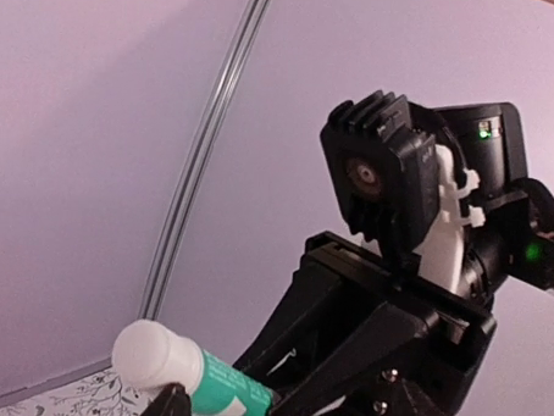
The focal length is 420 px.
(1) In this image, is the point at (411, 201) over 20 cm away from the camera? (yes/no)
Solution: No
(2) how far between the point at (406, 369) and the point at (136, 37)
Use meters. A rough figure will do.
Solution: Looks like 0.56 m.
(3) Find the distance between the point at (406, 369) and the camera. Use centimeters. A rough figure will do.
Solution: 15 cm or so.
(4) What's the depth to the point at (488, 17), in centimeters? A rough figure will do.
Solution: Estimated at 64 cm.
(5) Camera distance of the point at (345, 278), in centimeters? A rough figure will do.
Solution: The point at (345, 278) sits about 18 cm away.
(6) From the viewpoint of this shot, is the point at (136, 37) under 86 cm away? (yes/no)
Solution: Yes
